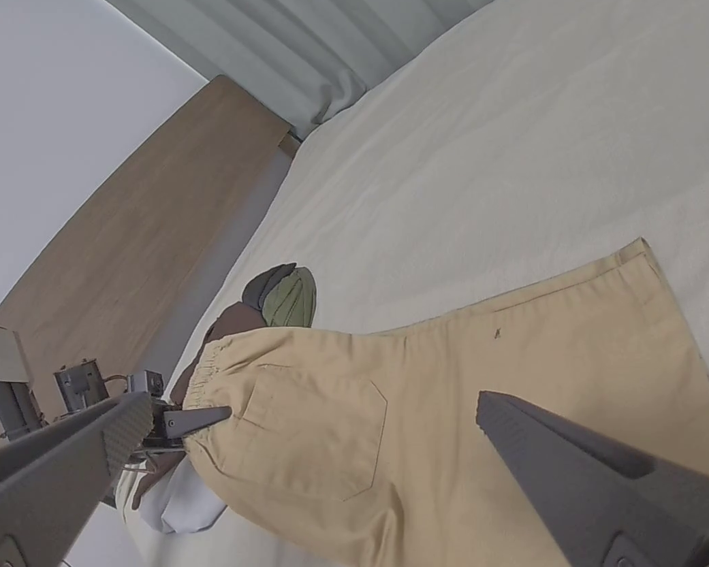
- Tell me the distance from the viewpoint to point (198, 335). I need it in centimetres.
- 89 centimetres
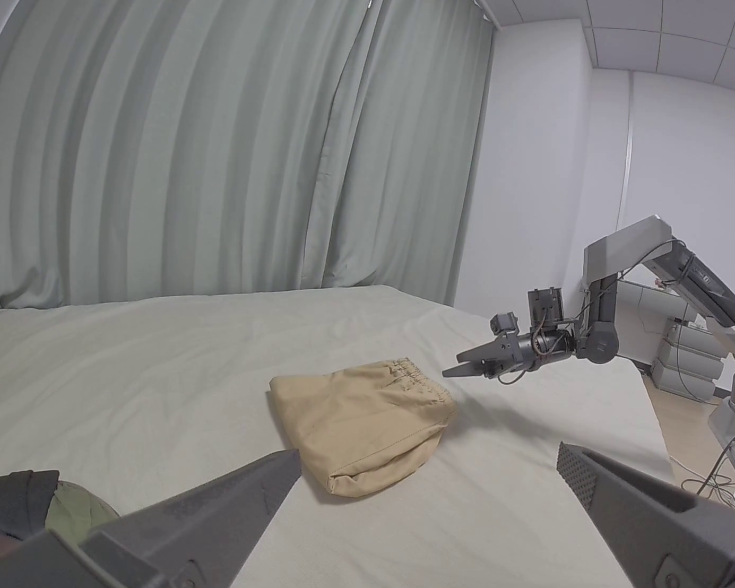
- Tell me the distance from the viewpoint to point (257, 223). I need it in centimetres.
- 117 centimetres
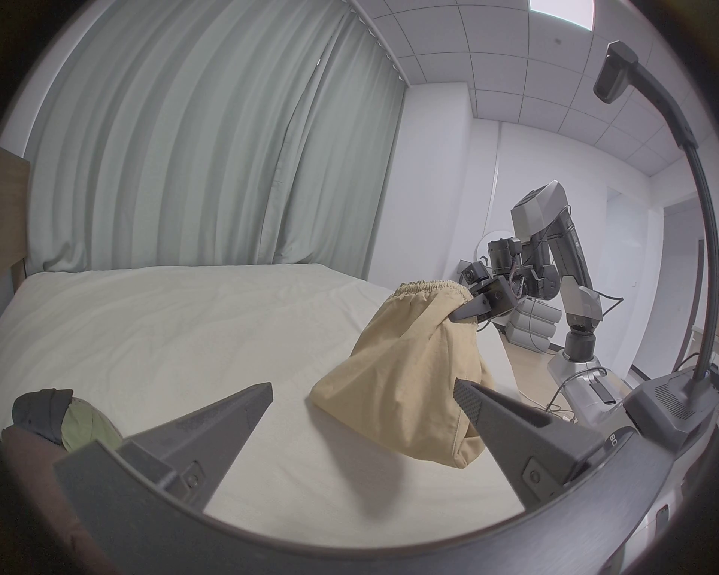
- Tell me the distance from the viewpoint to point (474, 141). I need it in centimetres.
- 211 centimetres
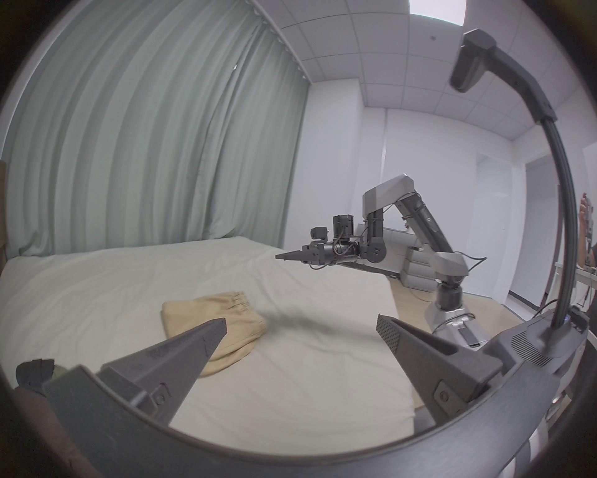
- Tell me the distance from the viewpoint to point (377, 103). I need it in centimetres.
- 219 centimetres
